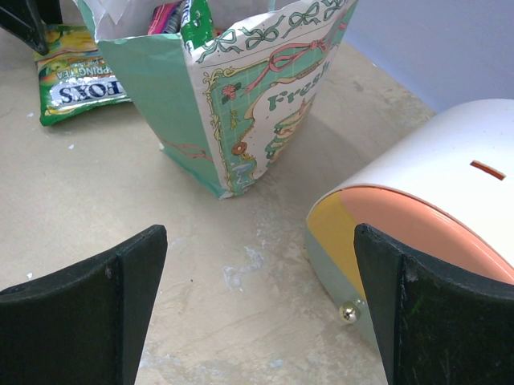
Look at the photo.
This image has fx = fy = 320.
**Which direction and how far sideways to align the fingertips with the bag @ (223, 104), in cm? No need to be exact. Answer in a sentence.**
The off-center distance of the bag @ (223, 104) from the gripper centerline is 3 cm to the left.

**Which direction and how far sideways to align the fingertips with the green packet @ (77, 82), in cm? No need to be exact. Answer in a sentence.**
The off-center distance of the green packet @ (77, 82) from the gripper centerline is 24 cm to the left.

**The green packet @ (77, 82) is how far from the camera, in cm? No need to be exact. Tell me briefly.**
The depth of the green packet @ (77, 82) is 41 cm.

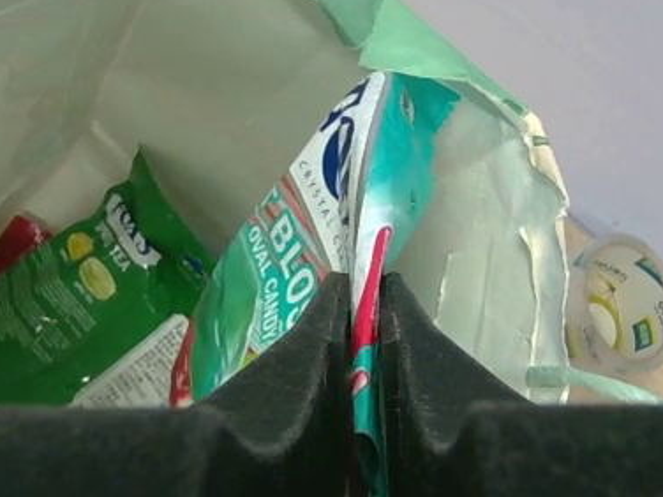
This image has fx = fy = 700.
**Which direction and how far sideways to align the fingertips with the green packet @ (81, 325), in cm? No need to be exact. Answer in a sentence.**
The off-center distance of the green packet @ (81, 325) from the gripper centerline is 12 cm to the left.

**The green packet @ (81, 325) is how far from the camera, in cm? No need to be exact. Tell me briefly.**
The depth of the green packet @ (81, 325) is 30 cm.

